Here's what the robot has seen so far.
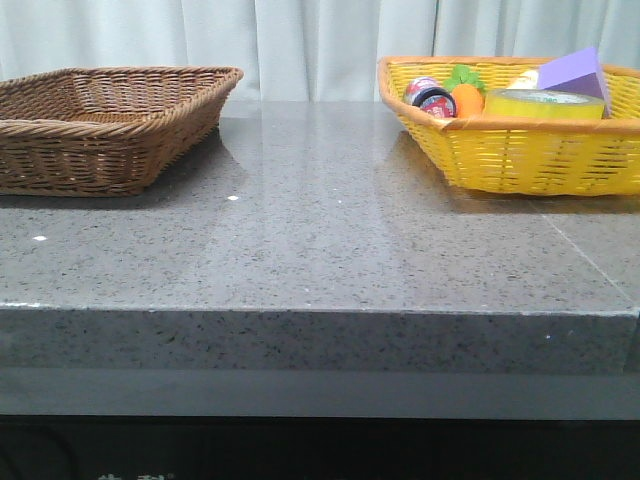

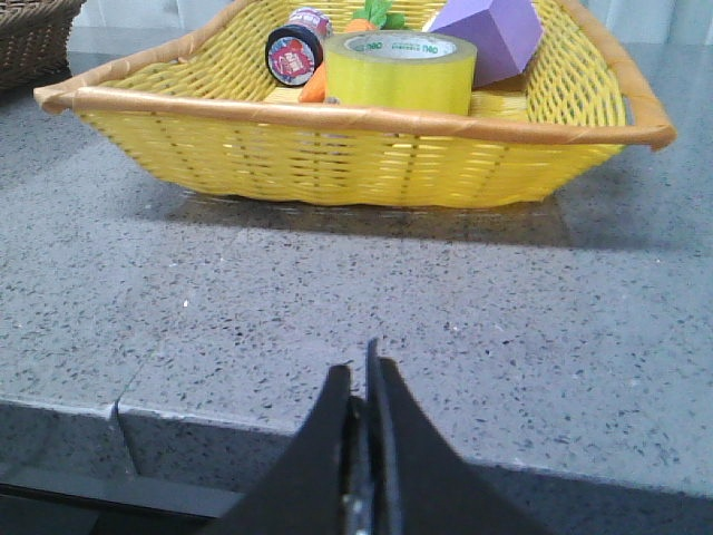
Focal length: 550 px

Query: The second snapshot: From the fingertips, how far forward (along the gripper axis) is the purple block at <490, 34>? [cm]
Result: 34.7 cm.
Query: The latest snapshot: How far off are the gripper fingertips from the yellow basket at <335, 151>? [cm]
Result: 16.9 cm.
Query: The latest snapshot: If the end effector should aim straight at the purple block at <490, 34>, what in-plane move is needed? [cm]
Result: Right 9.7 cm, up 8.0 cm.
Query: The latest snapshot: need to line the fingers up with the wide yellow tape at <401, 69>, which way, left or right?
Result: Right.
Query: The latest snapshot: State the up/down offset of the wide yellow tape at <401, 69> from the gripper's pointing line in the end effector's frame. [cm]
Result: Up 5.8 cm.
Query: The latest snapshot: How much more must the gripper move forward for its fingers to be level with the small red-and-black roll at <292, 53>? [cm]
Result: 39.6 cm.
